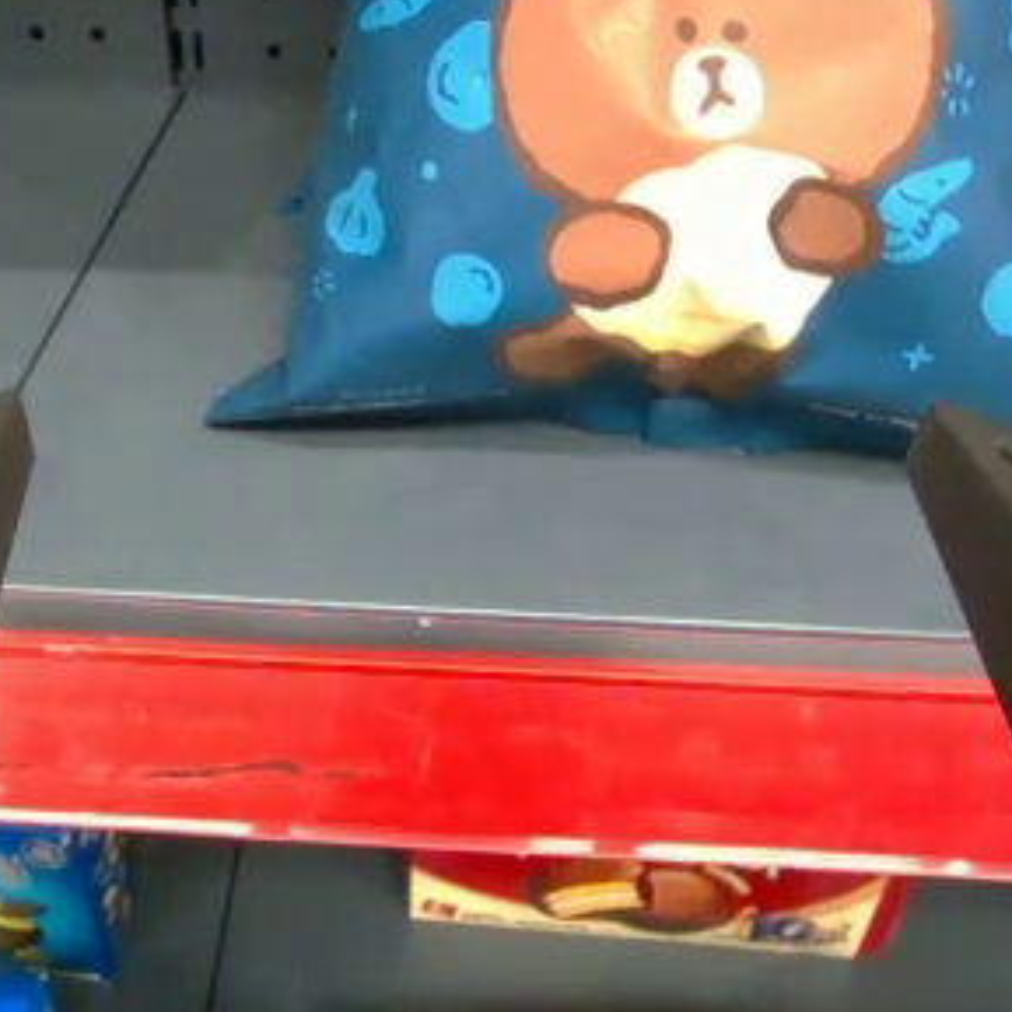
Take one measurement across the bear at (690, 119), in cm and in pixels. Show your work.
True size ~ 8.3 cm
Edge pixels: (497, 104), (920, 138)
Size in the image = sqrt((920 - 497)**2 + (138 - 104)**2) = 424 px
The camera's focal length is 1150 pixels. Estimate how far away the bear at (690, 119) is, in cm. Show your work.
Distance from the camera = focal length * true size / size in the image = 1150 * 8.3 / 424 = 22.5 cm
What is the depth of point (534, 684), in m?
0.23
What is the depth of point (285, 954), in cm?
60.6
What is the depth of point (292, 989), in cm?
59.4
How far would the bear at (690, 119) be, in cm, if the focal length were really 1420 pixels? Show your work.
Distance from the camera = focal length * true size / size in the image = 1420 * 8.3 / 424 = 27.8 cm
